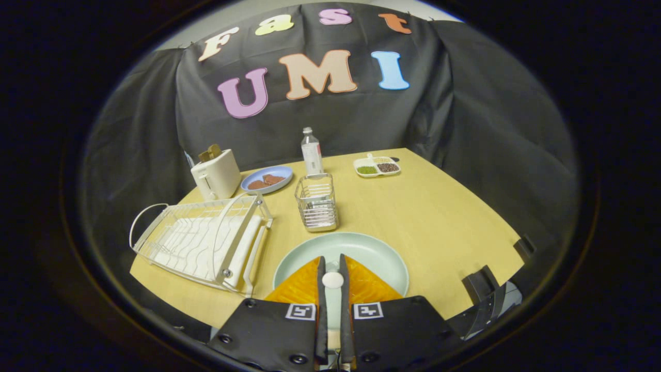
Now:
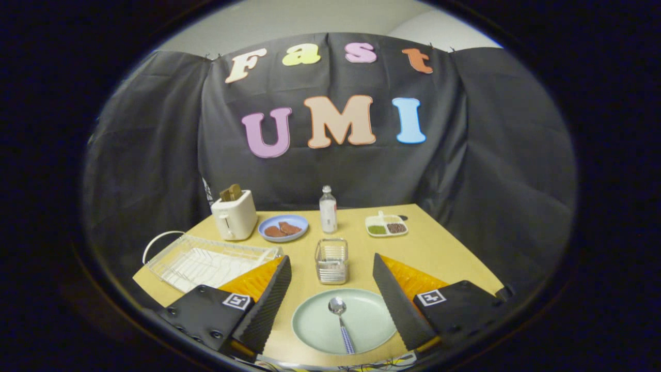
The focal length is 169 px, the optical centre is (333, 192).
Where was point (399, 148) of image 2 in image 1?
[383, 94]
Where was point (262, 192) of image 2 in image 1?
[245, 153]
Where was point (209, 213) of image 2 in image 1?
[194, 182]
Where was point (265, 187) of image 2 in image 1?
[247, 147]
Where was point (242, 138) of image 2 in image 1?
[220, 104]
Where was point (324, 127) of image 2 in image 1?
[301, 79]
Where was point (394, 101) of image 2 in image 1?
[373, 54]
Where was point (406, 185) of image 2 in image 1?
[394, 129]
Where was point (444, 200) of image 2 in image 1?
[436, 145]
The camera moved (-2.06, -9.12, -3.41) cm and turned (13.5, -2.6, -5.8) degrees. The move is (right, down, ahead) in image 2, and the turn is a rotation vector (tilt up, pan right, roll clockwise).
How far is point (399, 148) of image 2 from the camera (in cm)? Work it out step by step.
Match in image 1: (383, 94)
Lens distortion: too large to triangulate
Depth by eye ≈ 81.8 cm
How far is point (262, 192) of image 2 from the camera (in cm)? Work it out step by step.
Match in image 1: (245, 153)
Lens distortion: too large to triangulate
Depth by eye ≈ 91.2 cm
